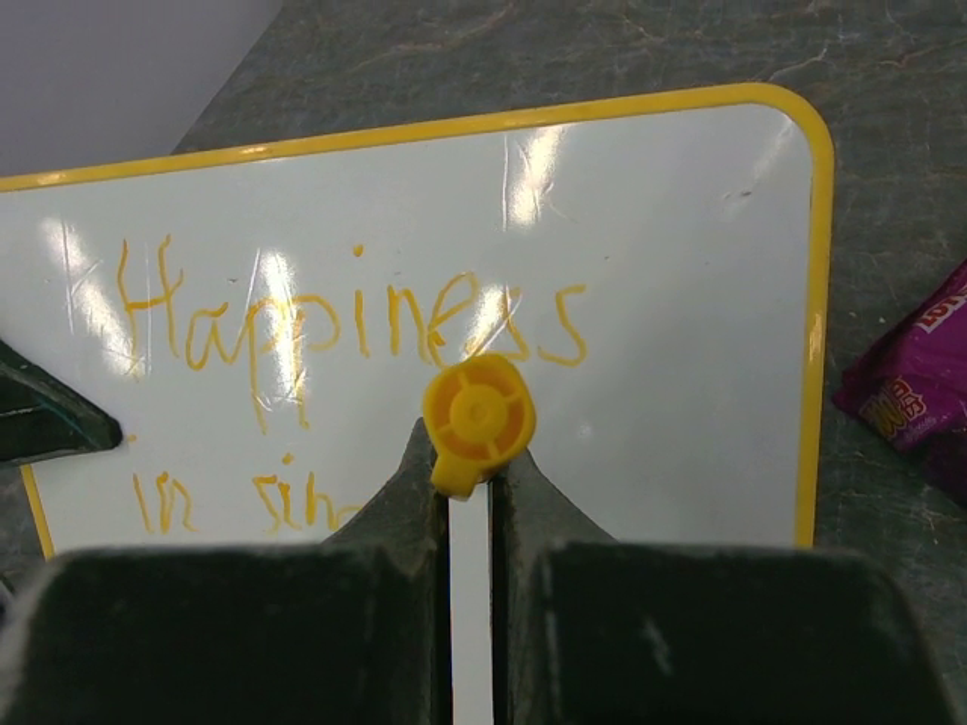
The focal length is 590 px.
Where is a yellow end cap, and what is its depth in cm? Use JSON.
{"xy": [478, 407], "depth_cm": 8.3}
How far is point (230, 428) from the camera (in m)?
0.256
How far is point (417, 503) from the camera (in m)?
0.093
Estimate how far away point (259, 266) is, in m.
0.235
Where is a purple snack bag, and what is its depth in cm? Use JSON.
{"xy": [904, 388], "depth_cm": 23.1}
